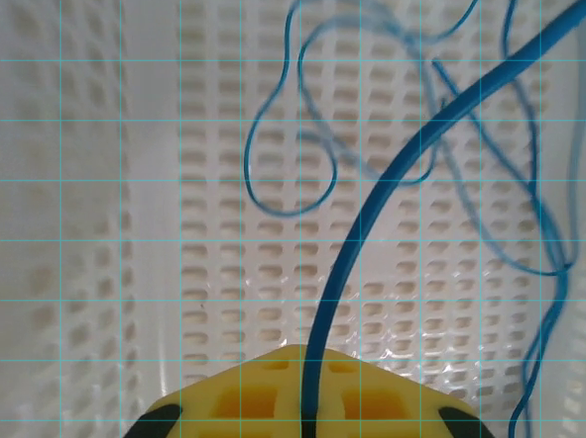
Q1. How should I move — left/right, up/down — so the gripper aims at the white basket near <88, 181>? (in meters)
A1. To point right at the white basket near <88, 181>, I need to shift 0.068 metres left and 0.032 metres up.

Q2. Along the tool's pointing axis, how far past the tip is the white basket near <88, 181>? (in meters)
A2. Along where the gripper points, the separation between its tips and the white basket near <88, 181> is 0.042 metres.

